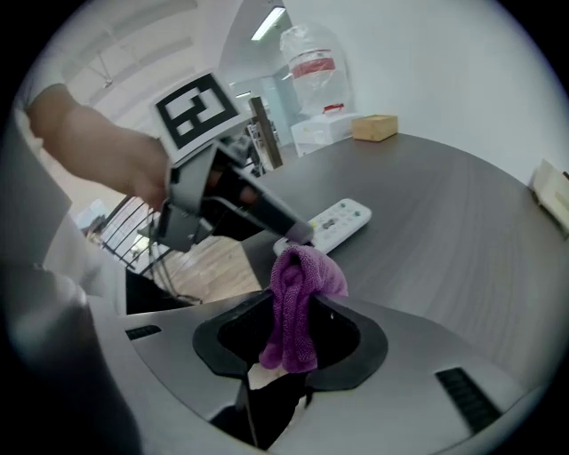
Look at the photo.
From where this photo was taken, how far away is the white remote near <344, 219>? 16.4 centimetres.
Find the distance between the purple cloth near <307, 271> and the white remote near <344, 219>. 9.9 centimetres.
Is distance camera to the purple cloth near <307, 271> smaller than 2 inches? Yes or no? No.
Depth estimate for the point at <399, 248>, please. 13.2 centimetres.
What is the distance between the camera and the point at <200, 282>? 109.7 centimetres.
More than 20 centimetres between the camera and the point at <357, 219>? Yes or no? No.
